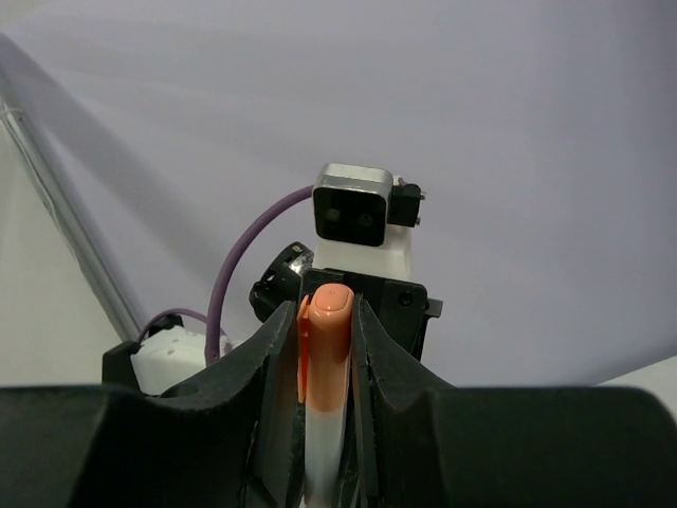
the spot at pixel (586, 132) observed depth (cm): 60.6
depth order the spot at pixel (390, 303) vs the spot at pixel (531, 130) - farther: spot at pixel (531, 130)
est. distance the spot at pixel (586, 132) to the spot at pixel (204, 258) (cm): 60.1
point-to-point distance the spot at pixel (390, 303)–the spot at pixel (531, 130) (cm): 51.4
the spot at pixel (651, 207) depth (from camera) (cm): 62.2
the spot at pixel (87, 181) z-depth (cm): 61.0
lens-to-spot at pixel (204, 258) distance (cm): 64.8
